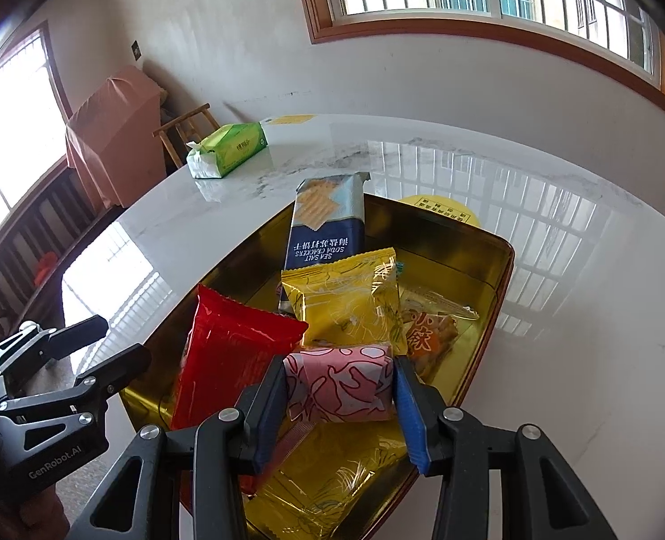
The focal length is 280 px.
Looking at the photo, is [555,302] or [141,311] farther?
[141,311]

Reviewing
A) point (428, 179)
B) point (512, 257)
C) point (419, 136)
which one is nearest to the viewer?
point (512, 257)

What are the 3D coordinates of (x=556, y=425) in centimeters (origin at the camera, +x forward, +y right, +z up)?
(10.8, 14.1, -9.5)

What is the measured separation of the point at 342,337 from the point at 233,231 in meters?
0.227

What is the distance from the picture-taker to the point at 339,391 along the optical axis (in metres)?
0.103

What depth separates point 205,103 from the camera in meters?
1.502

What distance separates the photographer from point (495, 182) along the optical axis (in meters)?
0.294

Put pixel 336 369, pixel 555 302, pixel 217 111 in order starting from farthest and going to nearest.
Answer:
1. pixel 217 111
2. pixel 555 302
3. pixel 336 369

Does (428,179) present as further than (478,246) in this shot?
Yes

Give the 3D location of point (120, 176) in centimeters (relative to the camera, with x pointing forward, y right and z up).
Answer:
(148.4, -154.0, 71.4)

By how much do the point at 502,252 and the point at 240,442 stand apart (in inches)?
7.10

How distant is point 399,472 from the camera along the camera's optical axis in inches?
4.04

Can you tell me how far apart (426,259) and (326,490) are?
7.15 inches

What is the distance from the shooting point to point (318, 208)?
20.0 centimetres

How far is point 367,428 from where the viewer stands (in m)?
0.118

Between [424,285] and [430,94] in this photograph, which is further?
[430,94]

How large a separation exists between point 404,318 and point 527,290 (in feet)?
0.386

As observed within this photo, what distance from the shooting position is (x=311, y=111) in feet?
3.916

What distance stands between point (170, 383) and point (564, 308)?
0.317 metres

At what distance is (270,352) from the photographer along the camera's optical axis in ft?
0.394

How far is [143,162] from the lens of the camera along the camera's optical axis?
158.5cm

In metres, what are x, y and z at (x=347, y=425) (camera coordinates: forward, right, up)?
(0.122, 0.007, -0.078)

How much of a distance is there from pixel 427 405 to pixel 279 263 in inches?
7.29
